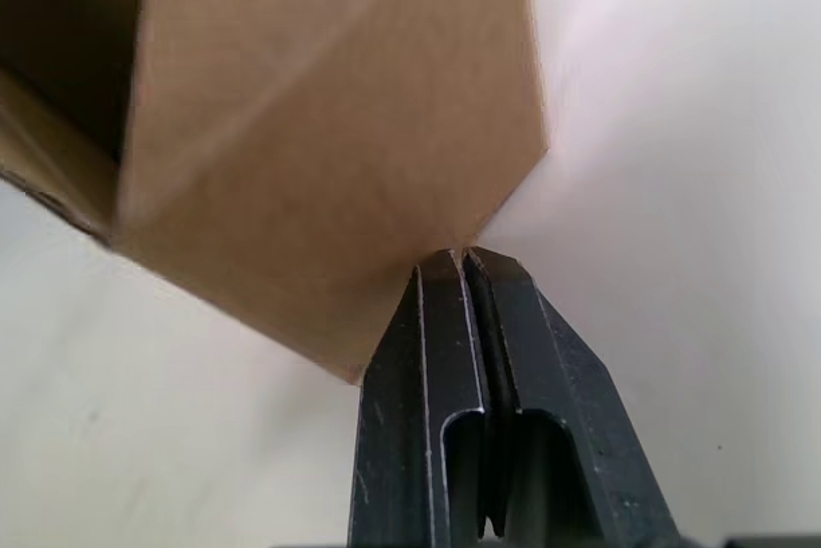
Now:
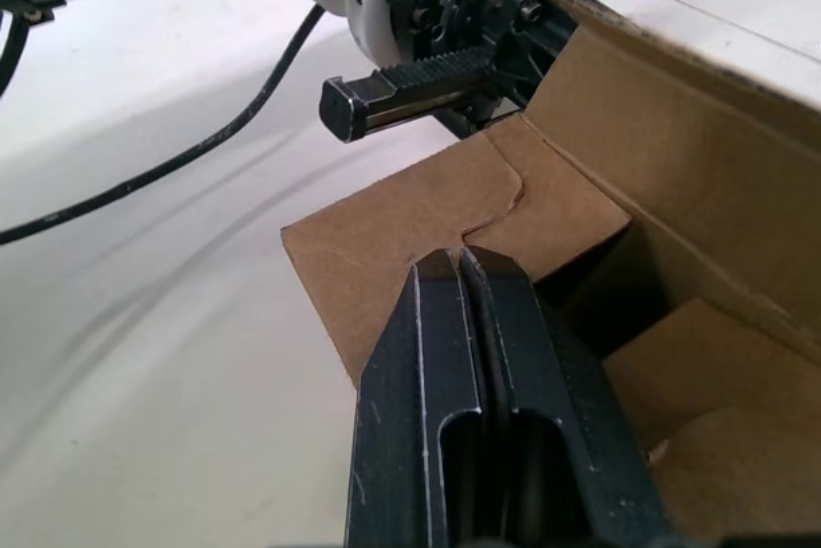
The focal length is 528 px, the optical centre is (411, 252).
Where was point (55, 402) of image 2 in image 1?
out of view
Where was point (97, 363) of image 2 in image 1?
out of view
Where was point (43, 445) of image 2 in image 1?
out of view
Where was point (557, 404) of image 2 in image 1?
on the gripper
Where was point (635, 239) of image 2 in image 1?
moved
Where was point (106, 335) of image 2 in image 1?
out of view
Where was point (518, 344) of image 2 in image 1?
on the gripper
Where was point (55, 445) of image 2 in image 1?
out of view
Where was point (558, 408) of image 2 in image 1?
on the gripper
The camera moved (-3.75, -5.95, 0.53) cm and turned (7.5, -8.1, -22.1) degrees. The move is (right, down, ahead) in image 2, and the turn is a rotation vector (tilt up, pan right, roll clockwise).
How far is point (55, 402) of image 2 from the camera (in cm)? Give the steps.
Same point in image 1: out of view, so can't triangulate
Depth by eye ~ 18.5 cm
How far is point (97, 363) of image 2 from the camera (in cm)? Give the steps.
Same point in image 1: out of view, so can't triangulate
Depth by eye ~ 19.2 cm
